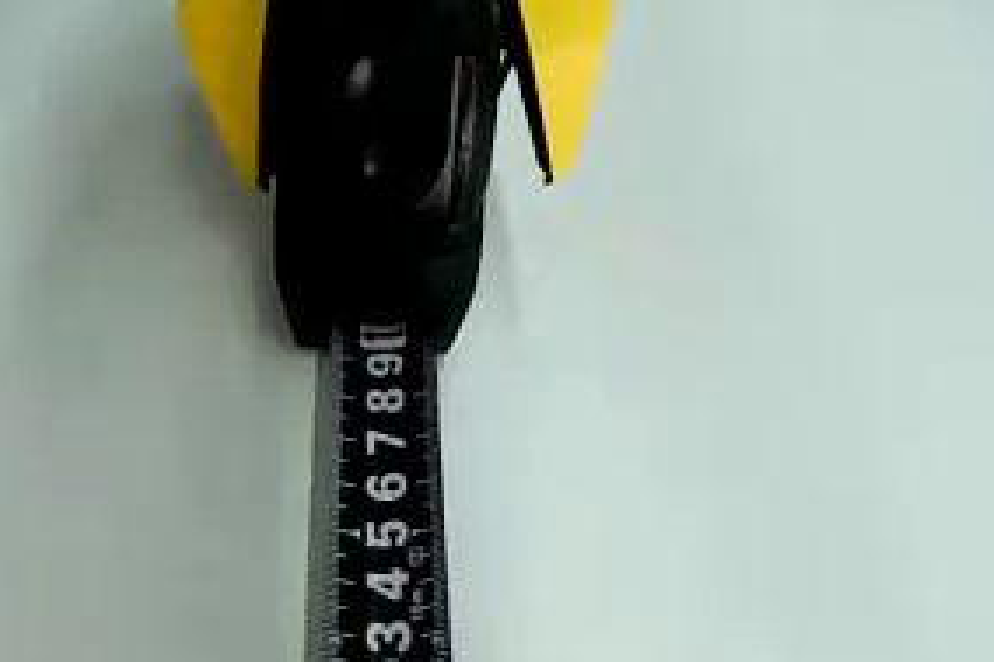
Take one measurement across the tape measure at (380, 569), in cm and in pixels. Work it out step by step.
Real span ≈ 2.3 cm
Opposite edges: (320, 569), (446, 569)
Apparent span = 446 - 320 = 126 px
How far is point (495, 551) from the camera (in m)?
0.152
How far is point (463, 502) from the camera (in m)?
0.157
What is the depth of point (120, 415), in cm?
16.6
